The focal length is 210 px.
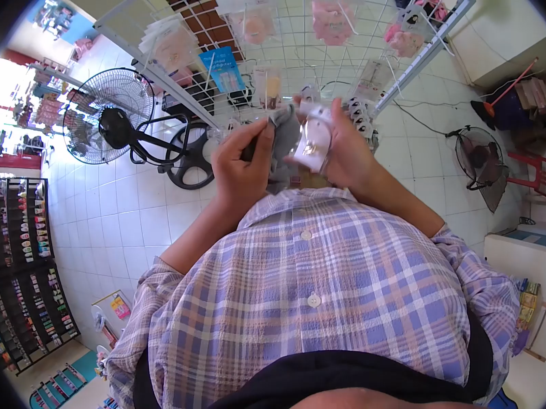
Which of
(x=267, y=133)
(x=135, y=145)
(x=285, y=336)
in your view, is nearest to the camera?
(x=285, y=336)

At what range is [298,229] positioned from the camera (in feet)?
0.79

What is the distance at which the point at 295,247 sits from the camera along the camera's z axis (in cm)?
22.0

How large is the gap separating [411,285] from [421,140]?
61.06 inches

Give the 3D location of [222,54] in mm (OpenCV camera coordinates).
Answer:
(-120, -348, 383)

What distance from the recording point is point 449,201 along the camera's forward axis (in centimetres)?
118.7

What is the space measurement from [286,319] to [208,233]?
0.17 meters

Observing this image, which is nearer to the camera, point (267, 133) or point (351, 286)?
point (351, 286)

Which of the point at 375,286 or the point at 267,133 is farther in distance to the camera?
the point at 267,133

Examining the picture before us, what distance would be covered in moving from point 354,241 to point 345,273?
3.8 cm

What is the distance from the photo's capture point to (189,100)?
59.5cm

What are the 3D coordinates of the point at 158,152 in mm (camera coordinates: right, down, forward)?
(-835, -381, 1337)

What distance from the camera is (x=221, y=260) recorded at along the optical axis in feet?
0.75

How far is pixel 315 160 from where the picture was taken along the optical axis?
0.32 m

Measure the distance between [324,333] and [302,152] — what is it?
0.859ft

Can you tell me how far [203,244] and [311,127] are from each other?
9.39 inches

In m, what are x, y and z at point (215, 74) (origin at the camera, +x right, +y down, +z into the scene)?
(-0.152, -0.339, 0.454)

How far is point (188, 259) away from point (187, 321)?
0.494 feet

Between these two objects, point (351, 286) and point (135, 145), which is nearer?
point (351, 286)

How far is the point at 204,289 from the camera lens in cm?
18.7

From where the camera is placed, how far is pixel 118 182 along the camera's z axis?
4.853 ft

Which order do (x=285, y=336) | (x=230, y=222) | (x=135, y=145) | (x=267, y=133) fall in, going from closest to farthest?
(x=285, y=336)
(x=267, y=133)
(x=230, y=222)
(x=135, y=145)

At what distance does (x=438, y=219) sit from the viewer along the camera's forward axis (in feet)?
0.91
